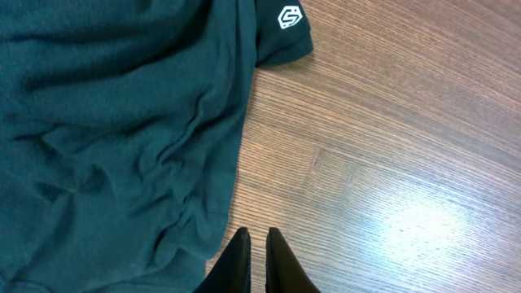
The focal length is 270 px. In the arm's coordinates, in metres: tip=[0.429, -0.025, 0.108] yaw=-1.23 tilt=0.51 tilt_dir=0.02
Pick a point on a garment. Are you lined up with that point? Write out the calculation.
Garment: at (127, 70)
Where the gripper would land: (234, 193)
Offset right in the picture ~ -0.063 m
Offset up in the picture ~ 0.076 m
Picture right, in the arm's axes = (cos(yaw), sin(yaw)) = (cos(-1.23), sin(-1.23)) = (0.334, -0.942)
Picture up, in the arm's axes = (-sin(yaw), cos(yaw)) = (0.942, 0.334)
Move = offset right * picture right + offset up * picture up = -0.063 * (0.334, -0.942) + 0.076 * (0.942, 0.334) = (0.051, 0.085) m
Target = tip + move = (0.429, -0.025) + (0.051, 0.085) = (0.480, 0.060) m
Distance to move = sqrt(0.051**2 + 0.085**2) = 0.099 m
Lined up (within 0.02 m)? 0.099 >= 0.02, so no
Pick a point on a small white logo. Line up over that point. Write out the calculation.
Small white logo: at (290, 16)
Where the gripper would land: (234, 193)
Offset right in the picture ~ 0.038 m
Offset up in the picture ~ 0.135 m
Picture right, in the arm's axes = (cos(yaw), sin(yaw)) = (cos(-1.23), sin(-1.23)) = (0.334, -0.942)
Picture up, in the arm's axes = (-sin(yaw), cos(yaw)) = (0.942, 0.334)
Move = offset right * picture right + offset up * picture up = 0.038 * (0.334, -0.942) + 0.135 * (0.942, 0.334) = (0.140, 0.009) m
Target = tip + move = (0.429, -0.025) + (0.140, 0.009) = (0.569, -0.016) m
Distance to move = sqrt(0.140**2 + 0.009**2) = 0.140 m
Lined up before the move (within 0.02 m)? 0.140 >= 0.02, so no
